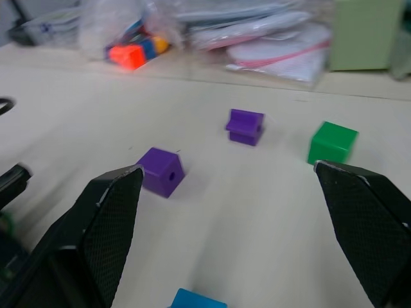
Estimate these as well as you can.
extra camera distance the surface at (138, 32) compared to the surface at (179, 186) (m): 0.204
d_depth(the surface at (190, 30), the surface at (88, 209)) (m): 0.320
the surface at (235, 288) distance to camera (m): 0.155
